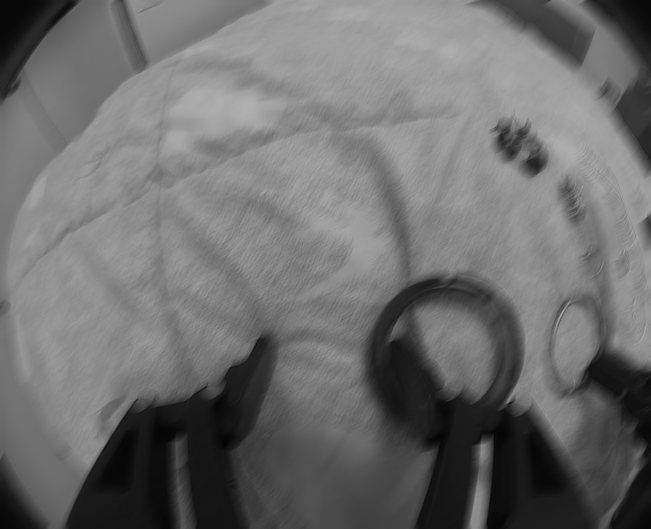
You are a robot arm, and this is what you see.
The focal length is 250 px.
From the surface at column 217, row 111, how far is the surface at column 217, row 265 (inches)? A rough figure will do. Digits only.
4
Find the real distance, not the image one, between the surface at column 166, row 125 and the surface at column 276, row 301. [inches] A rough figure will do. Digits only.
6
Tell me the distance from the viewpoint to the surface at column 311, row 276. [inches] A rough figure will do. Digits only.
4
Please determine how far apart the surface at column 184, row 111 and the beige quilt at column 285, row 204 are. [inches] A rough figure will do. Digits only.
5
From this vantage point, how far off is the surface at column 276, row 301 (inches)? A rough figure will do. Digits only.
4
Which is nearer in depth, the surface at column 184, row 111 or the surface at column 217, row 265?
surface at column 217, row 265
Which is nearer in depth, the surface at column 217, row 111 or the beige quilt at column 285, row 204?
beige quilt at column 285, row 204
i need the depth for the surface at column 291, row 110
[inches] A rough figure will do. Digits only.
5
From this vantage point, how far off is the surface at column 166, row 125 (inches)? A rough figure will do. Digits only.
5
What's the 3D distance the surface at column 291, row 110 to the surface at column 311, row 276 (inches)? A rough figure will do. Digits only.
4
